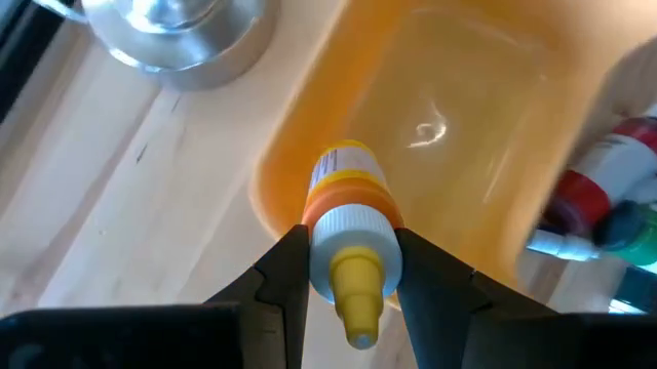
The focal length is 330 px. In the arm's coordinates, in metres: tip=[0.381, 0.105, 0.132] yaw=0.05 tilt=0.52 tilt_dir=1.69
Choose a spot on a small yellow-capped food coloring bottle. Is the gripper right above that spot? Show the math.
Small yellow-capped food coloring bottle: at (352, 231)
Where the gripper would land: (361, 245)
Offset right in the picture ≈ -0.004 m
Offset up in the picture ≈ 0.003 m
Picture right, in the arm's axes = (cos(yaw), sin(yaw)) = (cos(0.05), sin(0.05)) = (0.999, 0.050)
Picture up, in the arm's axes = (-sin(yaw), cos(yaw)) = (-0.050, 0.999)
Move = offset right × picture right + offset up × picture up = -0.004 × (0.999, 0.050) + 0.003 × (-0.050, 0.999) = (-0.004, 0.003) m
Target = tip + move = (0.381, 0.105) + (-0.004, 0.003) = (0.377, 0.108) m
Length of the move = √((-0.004)² + 0.003²) = 0.005 m
Lined up (within 0.02 m)? 0.005 < 0.02, so yes
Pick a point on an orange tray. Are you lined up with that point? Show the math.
Orange tray: at (482, 133)
Where the gripper would land: (361, 245)
Offset right in the picture ≈ 0.090 m
Offset up in the picture ≈ 0.076 m
Picture right, in the arm's axes = (cos(yaw), sin(yaw)) = (cos(0.05), sin(0.05)) = (0.999, 0.050)
Picture up, in the arm's axes = (-sin(yaw), cos(yaw)) = (-0.050, 0.999)
Move = offset right × picture right + offset up × picture up = 0.090 × (0.999, 0.050) + 0.076 × (-0.050, 0.999) = (0.086, 0.080) m
Target = tip + move = (0.381, 0.105) + (0.086, 0.080) = (0.467, 0.185) m
Length of the move = √(0.086² + 0.080²) = 0.117 m
Lined up (within 0.02 m)? 0.117 ≥ 0.02, so no
